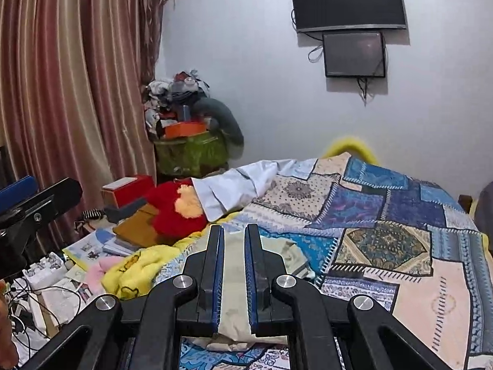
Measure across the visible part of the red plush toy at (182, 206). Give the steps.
Actual size ≈ 17.0 cm
Opposite edges: (154, 218), (199, 200)
Size in the image = √((199 − 154)² + (218 − 200)²) = 48 px
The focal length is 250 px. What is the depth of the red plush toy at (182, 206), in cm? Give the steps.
Depth = focal length × actual size ÷ size in the image = 250 × 17.0 ÷ 48 = 88.5 cm
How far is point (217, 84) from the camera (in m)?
2.08
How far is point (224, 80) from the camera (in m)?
2.04
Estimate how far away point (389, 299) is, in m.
0.37
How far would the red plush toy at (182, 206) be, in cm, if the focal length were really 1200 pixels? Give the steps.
Depth = focal length × actual size ÷ size in the image = 1200 × 17.0 ÷ 48 = 425.0 cm
